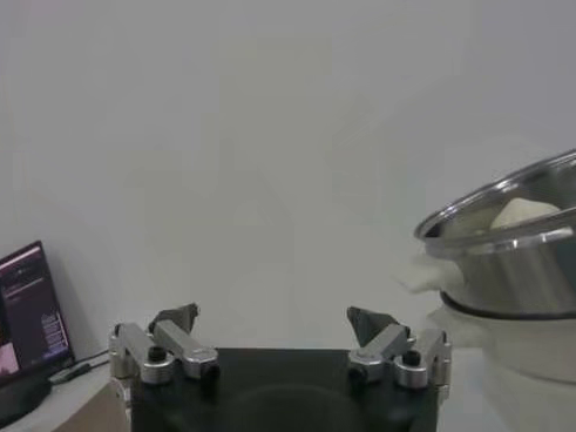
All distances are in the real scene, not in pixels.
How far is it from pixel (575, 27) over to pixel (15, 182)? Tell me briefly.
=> As the crow flies, pixel (575, 27) to pixel (15, 182) is 1113mm.
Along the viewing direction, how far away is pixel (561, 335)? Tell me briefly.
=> From the viewpoint of this photo, pixel (561, 335) is 316mm away.
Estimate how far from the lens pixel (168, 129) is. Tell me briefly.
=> The camera sees pixel (168, 129) at a depth of 768mm.
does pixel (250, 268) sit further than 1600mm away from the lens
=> no
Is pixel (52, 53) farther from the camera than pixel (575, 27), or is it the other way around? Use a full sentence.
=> Comparing how far pixel (52, 53) and pixel (575, 27) are from the camera, the farther is pixel (52, 53).
